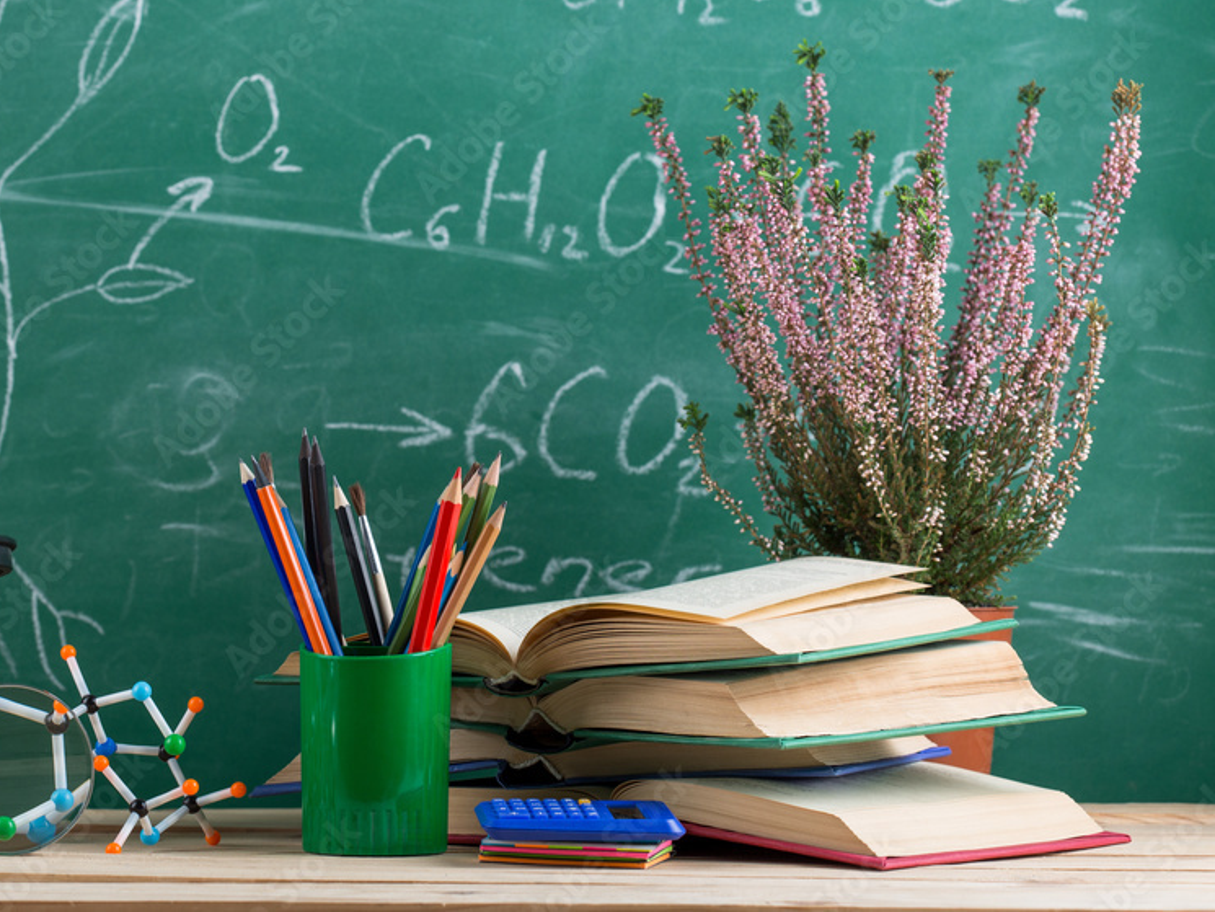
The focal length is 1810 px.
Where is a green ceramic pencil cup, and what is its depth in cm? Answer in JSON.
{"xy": [375, 751], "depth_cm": 82.1}
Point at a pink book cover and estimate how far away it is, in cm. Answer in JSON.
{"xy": [915, 860], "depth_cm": 79.3}
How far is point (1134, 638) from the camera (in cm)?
108.8
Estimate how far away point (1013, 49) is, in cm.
110.9
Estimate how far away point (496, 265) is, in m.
1.097
